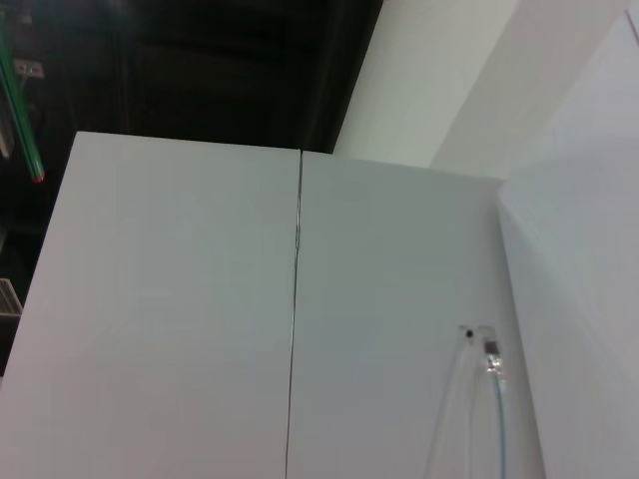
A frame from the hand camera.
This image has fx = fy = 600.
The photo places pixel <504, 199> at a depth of 109.6 centimetres.
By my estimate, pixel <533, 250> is 97.1 centimetres from the camera.
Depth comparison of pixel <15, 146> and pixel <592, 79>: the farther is pixel <15, 146>.
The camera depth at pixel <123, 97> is 371.1 centimetres.
